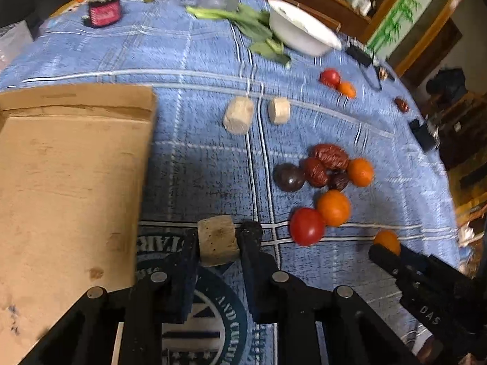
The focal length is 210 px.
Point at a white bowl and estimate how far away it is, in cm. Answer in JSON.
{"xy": [300, 32], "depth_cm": 24.9}
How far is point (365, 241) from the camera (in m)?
0.18
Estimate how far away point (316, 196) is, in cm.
19.0
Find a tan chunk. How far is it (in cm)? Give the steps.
Location: (215, 232)
Edges: (212, 217), (221, 264)
Size in the image = sqrt((221 - 212)^2 + (264 - 217)^2) = 48 px
Real size ≈ 2.5 cm
Distance from the camera = focal length * real size / size in the image = 210 * 2.5 / 48 = 10.9 cm
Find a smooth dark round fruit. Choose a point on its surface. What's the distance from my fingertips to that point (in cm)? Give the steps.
Where the fingertips would meet: at (219, 235), depth ≈ 13.1 cm
Smooth dark round fruit: at (288, 176), depth ≈ 17.5 cm
Forward = object depth - fingertip depth = 17.5 - 13.1 = 4.4 cm
Right of the fingertips ≈ 5.9 cm
Down from the fingertips ≈ -3.8 cm
Straight-line distance = sqrt(forward^2 + right^2 + down^2) = sqrt(4.4^2 + 5.9^2 + (-3.8)^2) = 8.3 cm
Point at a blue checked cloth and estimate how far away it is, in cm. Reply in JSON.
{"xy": [203, 171], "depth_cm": 17.7}
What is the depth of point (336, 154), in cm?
19.2
